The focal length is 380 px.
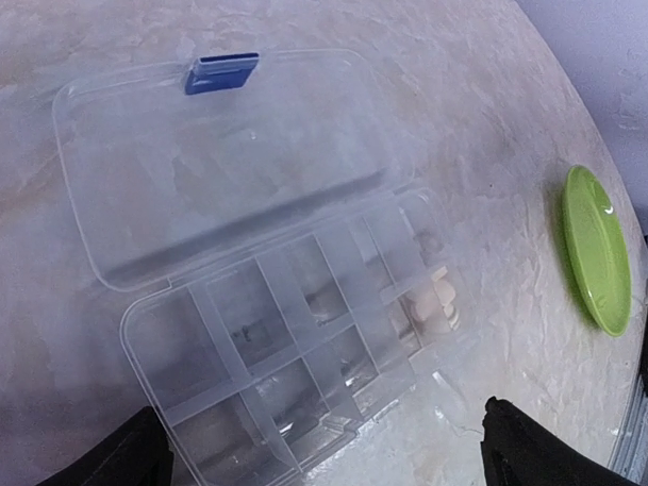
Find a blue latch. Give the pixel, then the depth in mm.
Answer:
(221, 72), 129 mm

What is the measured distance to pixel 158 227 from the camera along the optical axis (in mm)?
112

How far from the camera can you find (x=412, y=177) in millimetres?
178

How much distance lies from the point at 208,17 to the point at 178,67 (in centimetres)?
3.6

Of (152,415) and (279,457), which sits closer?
(152,415)

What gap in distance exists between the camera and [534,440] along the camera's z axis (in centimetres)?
6.7

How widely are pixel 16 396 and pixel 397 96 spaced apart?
0.212 meters

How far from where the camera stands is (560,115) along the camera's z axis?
33.6 centimetres

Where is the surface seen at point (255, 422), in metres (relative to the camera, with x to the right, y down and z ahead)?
(-0.022, 0.058, 0.111)

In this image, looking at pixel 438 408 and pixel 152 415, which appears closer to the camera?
pixel 152 415

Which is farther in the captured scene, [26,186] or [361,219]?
[361,219]

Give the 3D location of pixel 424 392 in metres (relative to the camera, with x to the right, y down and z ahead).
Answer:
(0.042, 0.063, 0.147)

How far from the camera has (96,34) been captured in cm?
11.5

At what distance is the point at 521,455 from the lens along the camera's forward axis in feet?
0.231

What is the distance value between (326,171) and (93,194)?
90mm

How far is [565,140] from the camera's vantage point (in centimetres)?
32.0

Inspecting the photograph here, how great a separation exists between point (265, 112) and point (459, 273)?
117 millimetres

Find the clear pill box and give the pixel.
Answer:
(287, 350)

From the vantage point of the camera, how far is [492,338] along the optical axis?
0.581 ft
